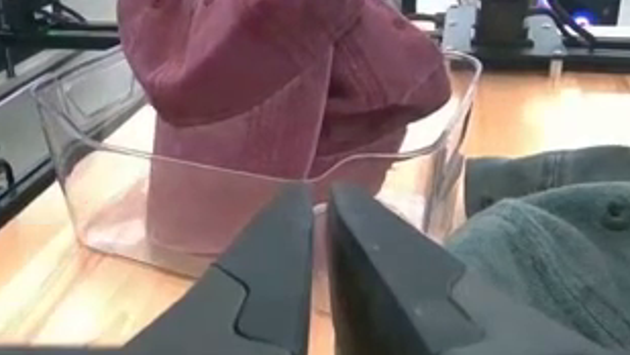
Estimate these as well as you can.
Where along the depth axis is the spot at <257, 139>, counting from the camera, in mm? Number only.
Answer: 354
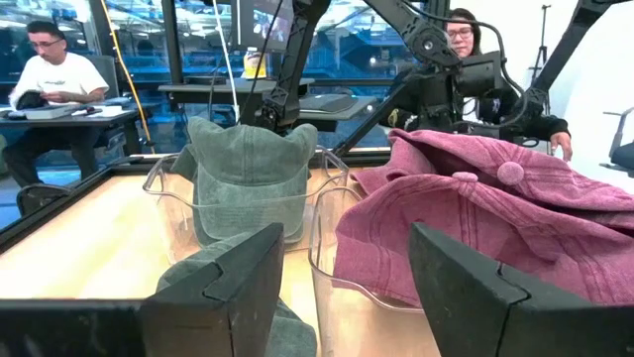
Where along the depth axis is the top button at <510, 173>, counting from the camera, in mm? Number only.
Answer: 236
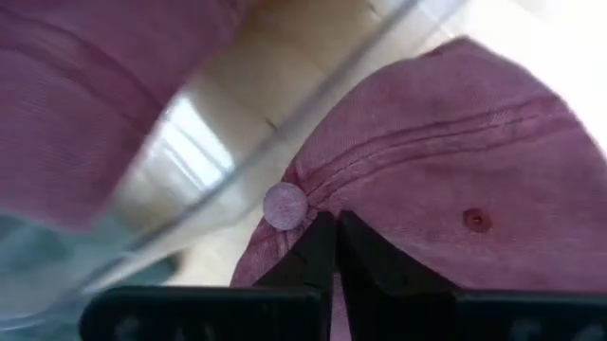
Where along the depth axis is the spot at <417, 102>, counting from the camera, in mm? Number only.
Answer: 113
